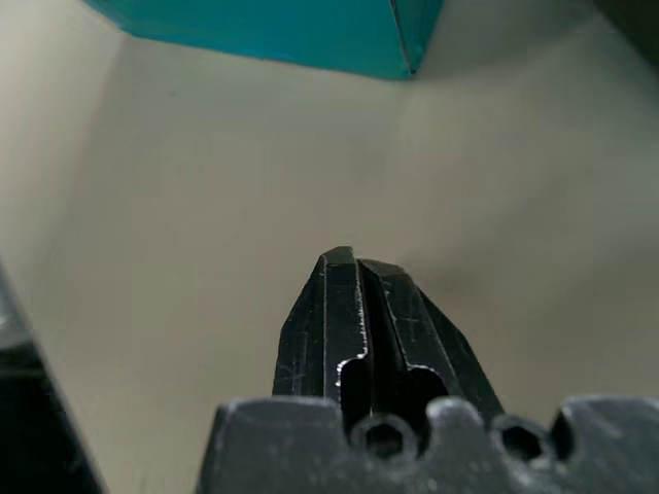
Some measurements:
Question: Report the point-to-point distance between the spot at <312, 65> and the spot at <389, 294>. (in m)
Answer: The distance is about 0.100 metres.

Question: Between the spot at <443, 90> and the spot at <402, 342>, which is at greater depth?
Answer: The spot at <443, 90> is the more distant one.

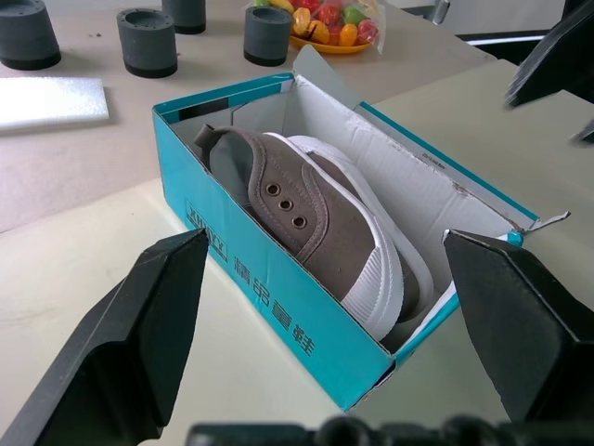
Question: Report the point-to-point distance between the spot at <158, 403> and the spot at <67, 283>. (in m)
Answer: The distance is about 0.185 metres.

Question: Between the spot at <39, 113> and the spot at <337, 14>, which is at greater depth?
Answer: The spot at <337, 14> is the more distant one.

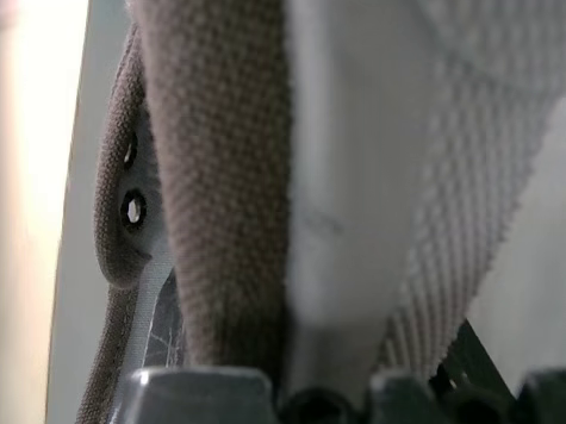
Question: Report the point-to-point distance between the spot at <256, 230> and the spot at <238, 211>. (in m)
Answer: The distance is about 0.004 metres.

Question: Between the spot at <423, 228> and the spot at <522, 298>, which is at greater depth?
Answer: The spot at <522, 298> is the more distant one.

